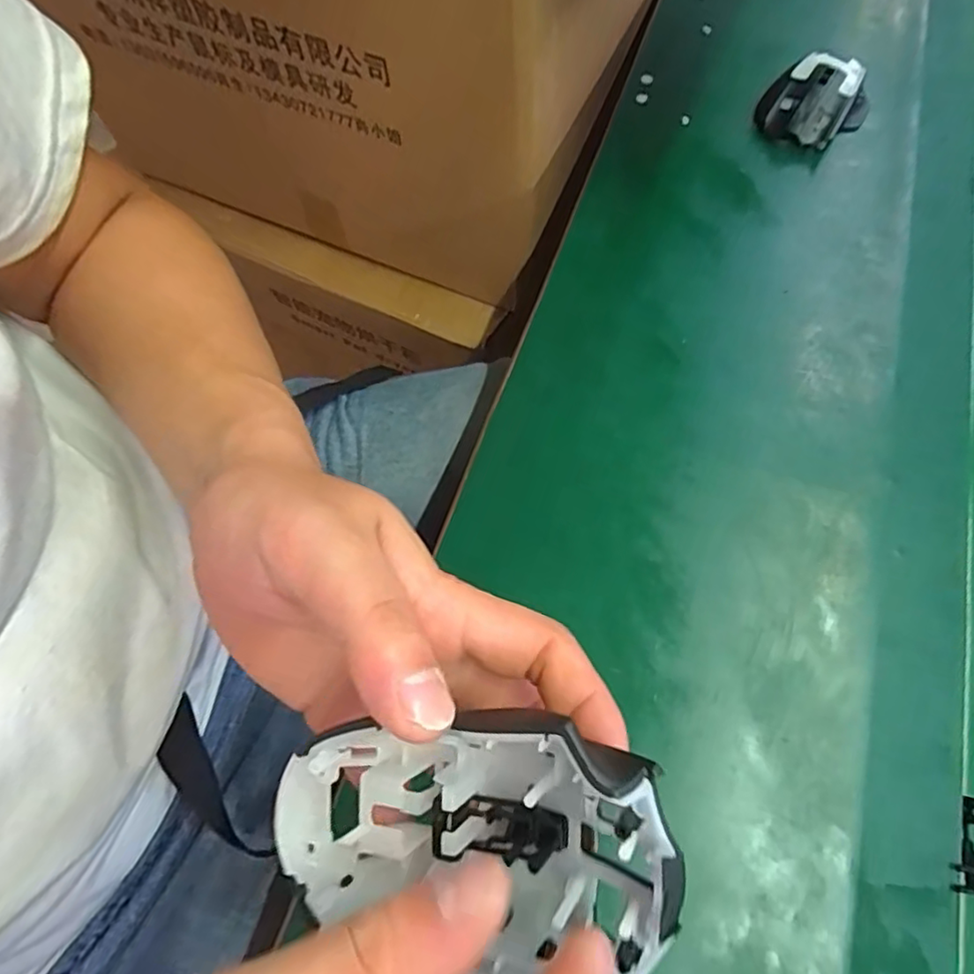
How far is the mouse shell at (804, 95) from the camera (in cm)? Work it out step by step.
Edge pixels: (755, 109), (869, 108)
Real size ≈ 9.3 cm
Size in the image = √((869 - 755)² + (109 - 108)²) = 114 px
Focal length ≈ 610 px
Depth = focal length × real size / size in the image = 610 × 9.3 / 114 = 49.8 cm
